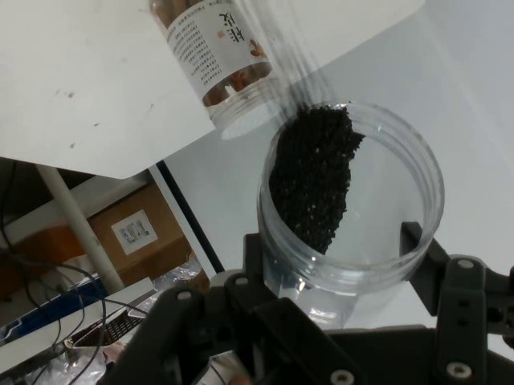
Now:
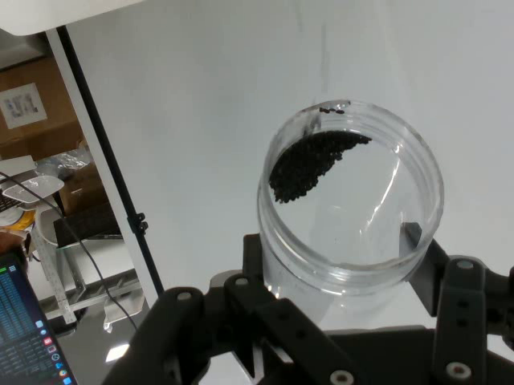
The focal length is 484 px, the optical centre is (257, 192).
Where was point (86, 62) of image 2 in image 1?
[184, 182]
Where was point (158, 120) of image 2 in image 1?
[256, 221]
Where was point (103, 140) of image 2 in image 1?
[210, 253]
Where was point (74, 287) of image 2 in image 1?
out of view
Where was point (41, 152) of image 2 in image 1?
[157, 270]
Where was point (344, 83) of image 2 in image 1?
[433, 147]
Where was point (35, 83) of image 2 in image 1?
[143, 209]
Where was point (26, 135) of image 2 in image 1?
[142, 258]
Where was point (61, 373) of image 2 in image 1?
out of view
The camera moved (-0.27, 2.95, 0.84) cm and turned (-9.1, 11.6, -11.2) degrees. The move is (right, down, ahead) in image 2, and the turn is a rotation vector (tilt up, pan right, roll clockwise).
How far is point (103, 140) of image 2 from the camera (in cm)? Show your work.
In image 1: (210, 253)
Lens distortion: small
Without the rotation = (210, 253) rotated by (9.1, -11.6, 11.2) degrees = (105, 156)
Shift in y = 156 - 140 = 16 px
Pixels from centre = 156 - 192 = -36 px
Depth = (focal length * move down - pixels from centre * move ahead) / shift = (484 * 2.95 - (-36) * 0.84) / 16 = (1427.8 - (-30.24)) / 16 = 1458.04 / 16 = 91.1 cm
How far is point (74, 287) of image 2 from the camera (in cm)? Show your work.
In image 1: out of view, so can't triangulate
Depth by eye: about 384.4 cm
